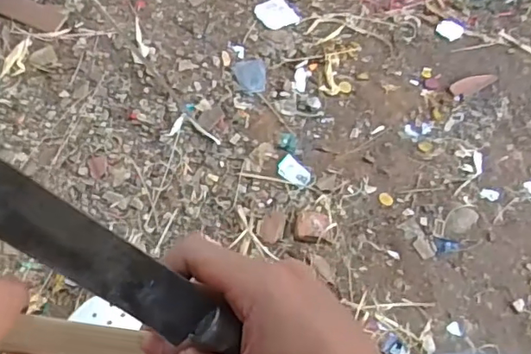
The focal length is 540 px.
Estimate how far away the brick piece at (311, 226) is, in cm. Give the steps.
Opposite edges: (294, 225), (333, 225)
Physical size ≈ 9.6 cm
Apparent size = 333 - 294 = 39 px
Distance = focal length · physical size / apparent size = 540 · 9.6 / 39 = 132.9 cm
